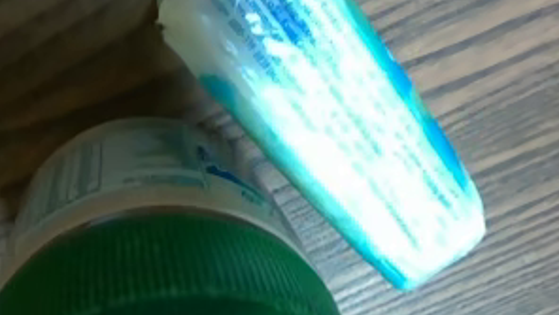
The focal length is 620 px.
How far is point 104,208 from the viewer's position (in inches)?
3.86

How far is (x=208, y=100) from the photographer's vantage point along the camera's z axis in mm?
156

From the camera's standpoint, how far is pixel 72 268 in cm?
8.4

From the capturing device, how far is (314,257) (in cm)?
17.9

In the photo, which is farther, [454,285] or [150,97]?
[454,285]

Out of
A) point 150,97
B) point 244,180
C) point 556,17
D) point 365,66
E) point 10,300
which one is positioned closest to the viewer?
point 10,300

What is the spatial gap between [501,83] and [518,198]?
0.119 feet

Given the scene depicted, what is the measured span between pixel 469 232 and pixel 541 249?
0.09 m

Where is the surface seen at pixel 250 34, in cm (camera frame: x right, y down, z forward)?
(-0.5, -2.0, 10.2)

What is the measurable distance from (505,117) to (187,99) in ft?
0.29

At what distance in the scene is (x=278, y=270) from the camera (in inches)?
3.59

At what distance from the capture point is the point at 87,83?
14.6cm

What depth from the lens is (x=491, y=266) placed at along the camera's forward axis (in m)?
0.20

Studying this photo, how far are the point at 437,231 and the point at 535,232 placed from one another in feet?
0.29

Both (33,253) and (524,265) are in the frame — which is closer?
(33,253)

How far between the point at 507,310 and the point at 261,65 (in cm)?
14.0

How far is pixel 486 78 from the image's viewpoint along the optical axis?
174 mm

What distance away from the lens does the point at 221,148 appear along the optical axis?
0.482 feet

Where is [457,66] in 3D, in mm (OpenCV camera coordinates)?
(45, -23, 170)

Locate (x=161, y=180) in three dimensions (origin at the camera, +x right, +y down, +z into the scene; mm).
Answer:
(-21, 4, 108)

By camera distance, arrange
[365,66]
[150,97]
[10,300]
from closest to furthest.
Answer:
[10,300] → [365,66] → [150,97]

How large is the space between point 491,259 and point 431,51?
0.227 ft
